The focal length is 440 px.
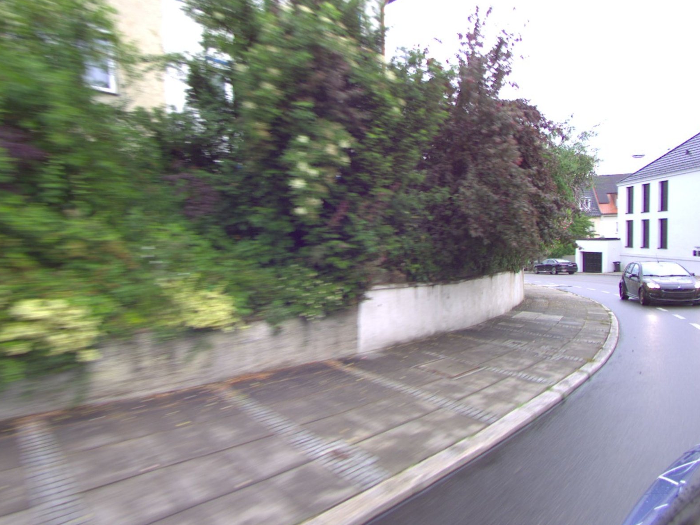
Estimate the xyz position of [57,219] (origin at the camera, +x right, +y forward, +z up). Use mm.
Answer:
(-2789, 4029, 392)

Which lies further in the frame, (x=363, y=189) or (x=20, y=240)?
(x=363, y=189)

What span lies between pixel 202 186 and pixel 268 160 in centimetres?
94

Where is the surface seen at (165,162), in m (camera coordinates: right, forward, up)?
(-3.11, 7.25, 1.64)

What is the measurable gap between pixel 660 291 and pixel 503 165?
462 inches

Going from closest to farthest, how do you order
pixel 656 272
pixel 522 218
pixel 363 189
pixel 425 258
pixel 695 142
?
pixel 363 189
pixel 522 218
pixel 425 258
pixel 656 272
pixel 695 142

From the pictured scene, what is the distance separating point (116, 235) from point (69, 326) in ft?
4.12

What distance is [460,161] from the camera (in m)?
8.92

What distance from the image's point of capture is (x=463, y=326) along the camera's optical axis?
894 cm

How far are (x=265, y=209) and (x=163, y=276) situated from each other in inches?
69.9

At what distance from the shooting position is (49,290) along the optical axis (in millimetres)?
3482

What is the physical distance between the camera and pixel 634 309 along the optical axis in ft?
45.6

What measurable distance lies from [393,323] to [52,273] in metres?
4.68

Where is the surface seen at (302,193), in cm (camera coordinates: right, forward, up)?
(-53, 494, 75)

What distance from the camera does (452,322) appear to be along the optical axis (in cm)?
851

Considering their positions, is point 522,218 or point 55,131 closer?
point 55,131

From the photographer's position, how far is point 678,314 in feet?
41.8

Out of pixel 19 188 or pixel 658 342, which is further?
pixel 658 342

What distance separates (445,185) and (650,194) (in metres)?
39.2

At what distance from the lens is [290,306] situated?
5293mm

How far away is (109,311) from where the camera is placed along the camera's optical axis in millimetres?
3943

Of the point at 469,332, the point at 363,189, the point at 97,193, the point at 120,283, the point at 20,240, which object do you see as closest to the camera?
the point at 20,240

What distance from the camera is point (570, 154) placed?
10766mm
